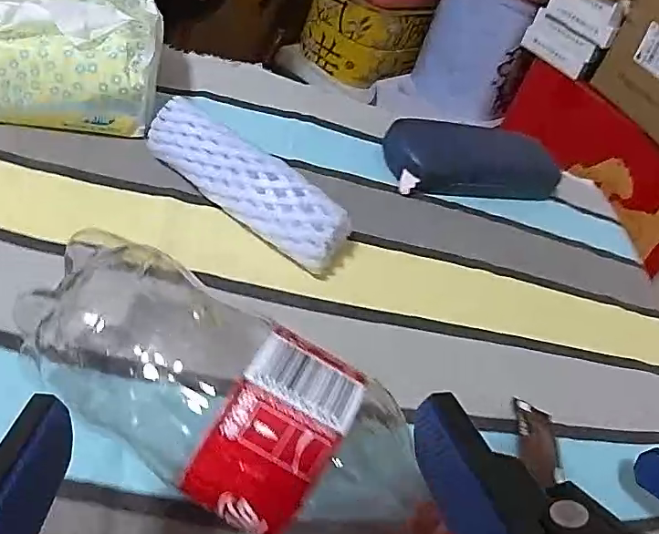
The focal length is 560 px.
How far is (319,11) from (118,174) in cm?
87.0

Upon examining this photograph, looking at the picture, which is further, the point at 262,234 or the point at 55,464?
the point at 262,234

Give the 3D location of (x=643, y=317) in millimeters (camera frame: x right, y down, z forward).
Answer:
(215, 35, 339)

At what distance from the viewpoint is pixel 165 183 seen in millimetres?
266

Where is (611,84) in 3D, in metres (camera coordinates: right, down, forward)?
(0.472, -0.290, 0.805)

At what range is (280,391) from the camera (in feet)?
0.46

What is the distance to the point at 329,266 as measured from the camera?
0.874 feet

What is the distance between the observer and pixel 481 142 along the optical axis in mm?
362

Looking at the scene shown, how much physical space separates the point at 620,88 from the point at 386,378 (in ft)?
2.60

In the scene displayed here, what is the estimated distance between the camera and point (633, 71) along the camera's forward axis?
0.77 metres

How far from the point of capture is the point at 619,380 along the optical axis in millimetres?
285

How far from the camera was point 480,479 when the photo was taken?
0.287ft

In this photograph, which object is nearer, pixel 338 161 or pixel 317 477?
pixel 317 477

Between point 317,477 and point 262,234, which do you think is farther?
point 262,234

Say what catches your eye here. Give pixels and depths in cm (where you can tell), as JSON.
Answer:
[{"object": "tissue pack", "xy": [34, 60], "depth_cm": 23.1}, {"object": "clear plastic bottle", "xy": [198, 388]}]

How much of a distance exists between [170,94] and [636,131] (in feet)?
2.52

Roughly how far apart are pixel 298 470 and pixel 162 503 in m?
0.06

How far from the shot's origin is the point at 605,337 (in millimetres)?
307
